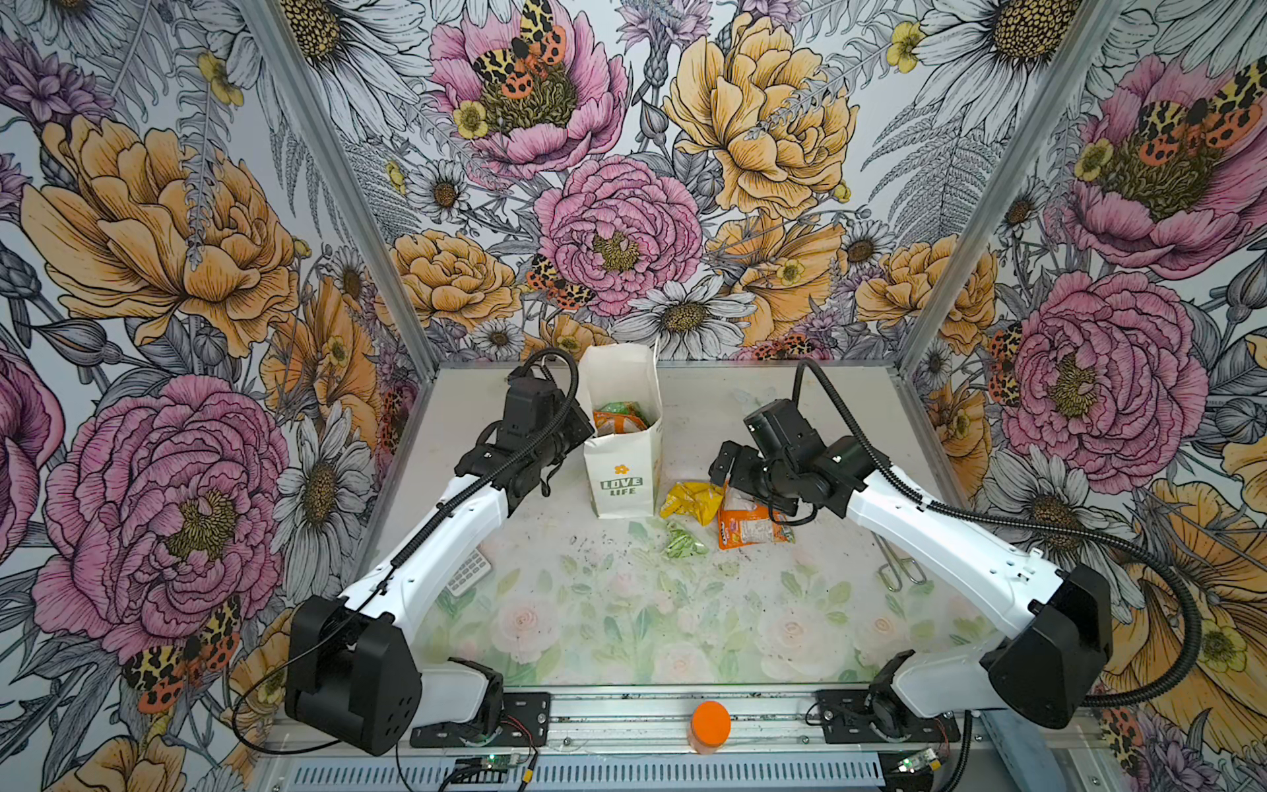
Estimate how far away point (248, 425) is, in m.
0.711
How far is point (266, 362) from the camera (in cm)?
74.6
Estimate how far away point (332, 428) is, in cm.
90.2
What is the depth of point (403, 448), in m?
1.146
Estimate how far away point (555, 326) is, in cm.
119.4
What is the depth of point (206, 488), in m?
0.644
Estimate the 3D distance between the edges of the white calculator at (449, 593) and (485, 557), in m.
0.081
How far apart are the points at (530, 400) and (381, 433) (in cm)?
63.7
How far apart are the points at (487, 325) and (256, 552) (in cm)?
64.3
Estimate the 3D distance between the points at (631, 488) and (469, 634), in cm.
36.2
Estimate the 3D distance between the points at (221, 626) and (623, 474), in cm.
58.7
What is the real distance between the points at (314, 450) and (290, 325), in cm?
21.0
